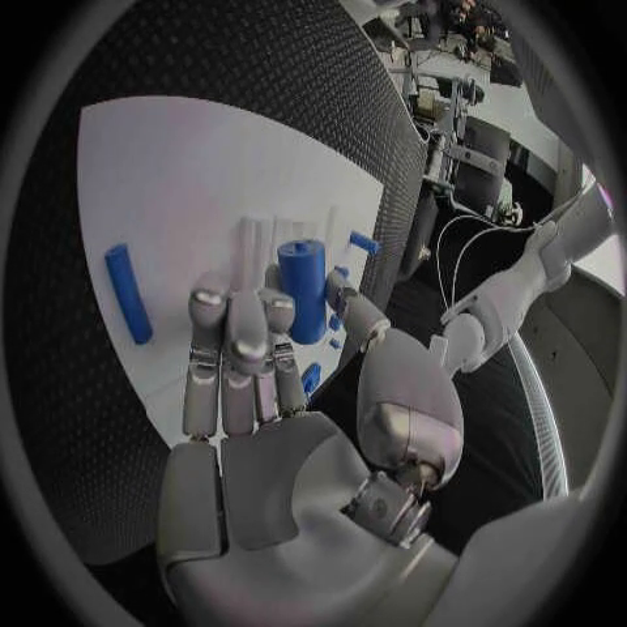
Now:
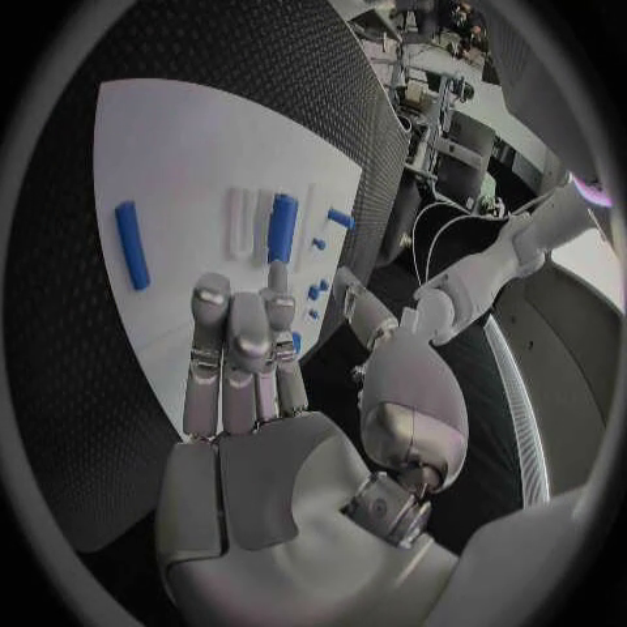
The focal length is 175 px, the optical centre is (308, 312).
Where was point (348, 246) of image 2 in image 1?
[368, 270]
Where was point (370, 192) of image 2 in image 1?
[391, 209]
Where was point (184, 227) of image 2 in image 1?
[187, 268]
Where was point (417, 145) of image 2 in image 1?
[432, 154]
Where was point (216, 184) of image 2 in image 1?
[222, 216]
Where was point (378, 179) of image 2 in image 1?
[398, 195]
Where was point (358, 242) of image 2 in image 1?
[378, 263]
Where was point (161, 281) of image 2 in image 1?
[164, 330]
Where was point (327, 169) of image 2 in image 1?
[348, 189]
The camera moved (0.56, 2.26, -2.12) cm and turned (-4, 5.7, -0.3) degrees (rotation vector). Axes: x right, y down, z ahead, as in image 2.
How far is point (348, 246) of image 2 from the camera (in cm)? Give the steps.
In image 1: (368, 270)
Lens distortion: too large to triangulate
Depth ≈ 40.2 cm
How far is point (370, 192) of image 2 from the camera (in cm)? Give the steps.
In image 1: (391, 209)
Lens distortion: too large to triangulate
Depth ≈ 38.2 cm
